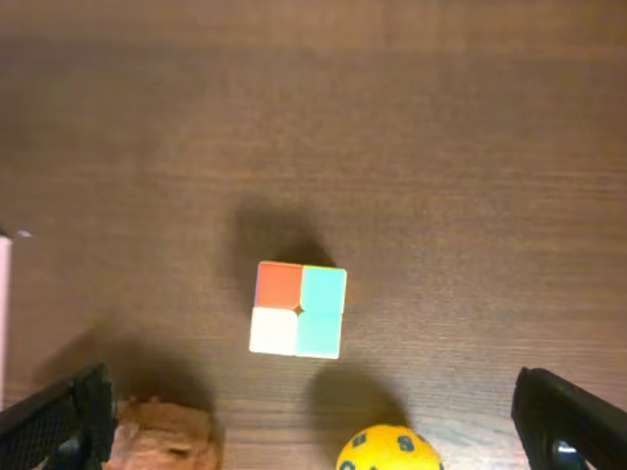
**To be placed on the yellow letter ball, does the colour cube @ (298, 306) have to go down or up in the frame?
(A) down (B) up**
A

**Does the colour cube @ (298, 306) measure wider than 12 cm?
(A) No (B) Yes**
A

